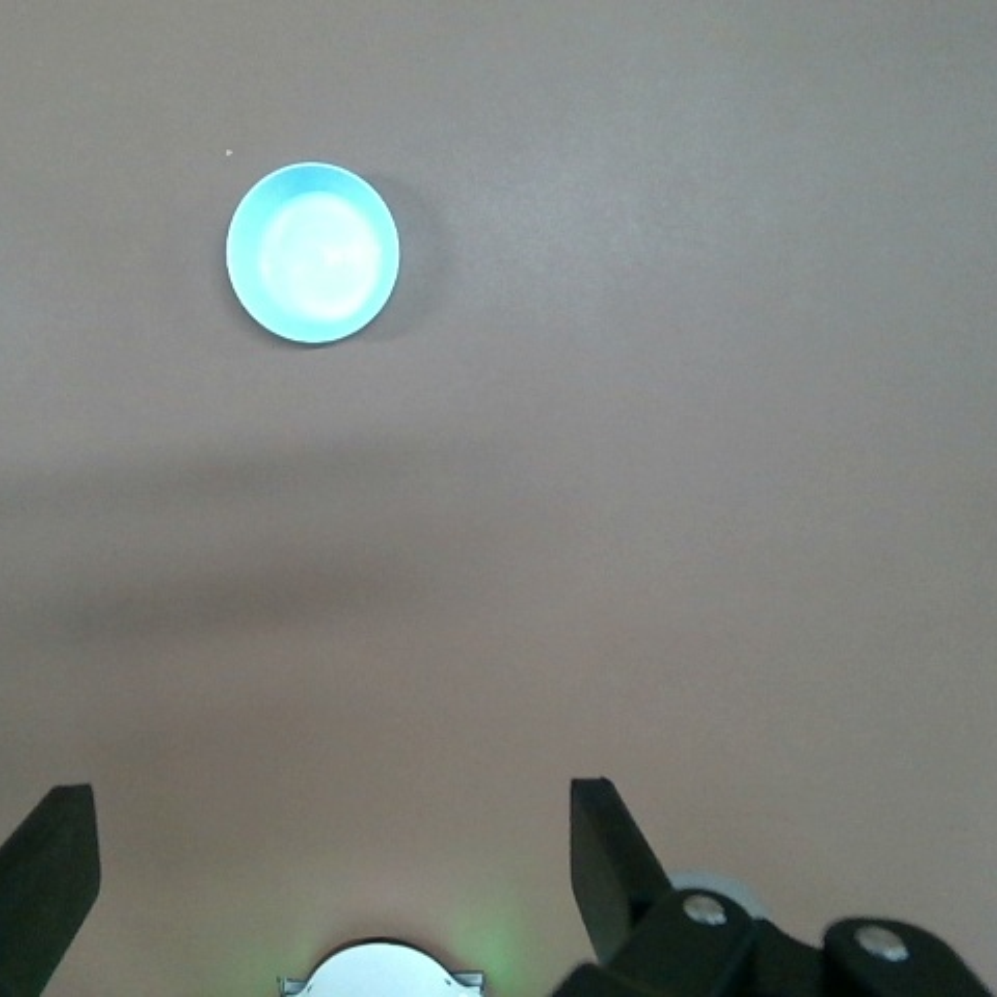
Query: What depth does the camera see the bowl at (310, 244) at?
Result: 59.0 cm
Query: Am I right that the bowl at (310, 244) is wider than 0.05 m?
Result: yes
